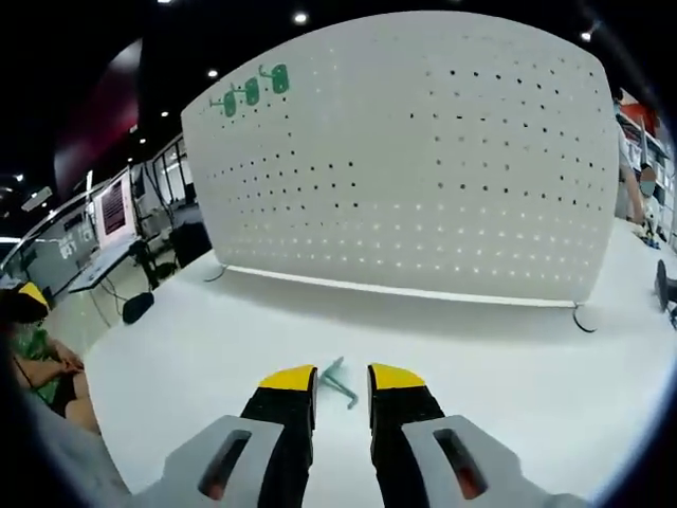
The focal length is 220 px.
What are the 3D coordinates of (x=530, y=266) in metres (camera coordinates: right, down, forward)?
(0.238, 0.005, 0.209)

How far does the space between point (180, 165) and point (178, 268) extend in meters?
3.462

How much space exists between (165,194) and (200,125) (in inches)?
246.41

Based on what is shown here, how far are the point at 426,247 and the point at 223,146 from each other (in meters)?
0.347

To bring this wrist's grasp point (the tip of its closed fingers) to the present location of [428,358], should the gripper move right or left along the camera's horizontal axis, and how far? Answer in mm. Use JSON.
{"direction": "right", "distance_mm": 79}

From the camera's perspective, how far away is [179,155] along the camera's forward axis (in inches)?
158.22

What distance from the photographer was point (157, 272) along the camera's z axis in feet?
7.732

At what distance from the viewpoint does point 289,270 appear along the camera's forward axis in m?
0.373

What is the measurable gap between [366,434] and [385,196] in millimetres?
245

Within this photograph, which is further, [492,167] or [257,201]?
[257,201]

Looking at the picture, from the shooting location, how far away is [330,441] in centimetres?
14.2

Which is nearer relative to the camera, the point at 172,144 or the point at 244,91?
the point at 244,91

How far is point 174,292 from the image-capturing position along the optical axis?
1.291ft

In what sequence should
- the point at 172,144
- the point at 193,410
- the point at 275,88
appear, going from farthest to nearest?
the point at 172,144 → the point at 275,88 → the point at 193,410

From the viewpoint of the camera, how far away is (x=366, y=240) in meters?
0.288

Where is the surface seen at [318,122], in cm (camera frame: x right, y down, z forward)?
(-2.8, -16.7, 22.9)

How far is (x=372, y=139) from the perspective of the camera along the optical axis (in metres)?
0.219

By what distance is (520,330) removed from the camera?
0.653ft

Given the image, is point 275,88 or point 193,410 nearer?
point 193,410

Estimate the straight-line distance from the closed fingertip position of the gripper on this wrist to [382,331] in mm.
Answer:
131

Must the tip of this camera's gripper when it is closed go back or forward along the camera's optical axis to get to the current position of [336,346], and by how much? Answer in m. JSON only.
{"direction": "forward", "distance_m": 0.113}

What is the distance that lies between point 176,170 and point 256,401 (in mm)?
6375

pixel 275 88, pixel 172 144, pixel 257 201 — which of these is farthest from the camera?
pixel 172 144

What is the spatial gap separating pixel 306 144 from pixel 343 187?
0.074 metres

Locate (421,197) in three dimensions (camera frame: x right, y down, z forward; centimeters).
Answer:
(8.9, -7.2, 23.2)

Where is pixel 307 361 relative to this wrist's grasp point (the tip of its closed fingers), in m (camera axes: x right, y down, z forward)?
(-0.049, 0.053, 0.098)

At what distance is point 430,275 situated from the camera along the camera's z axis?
10.87 inches
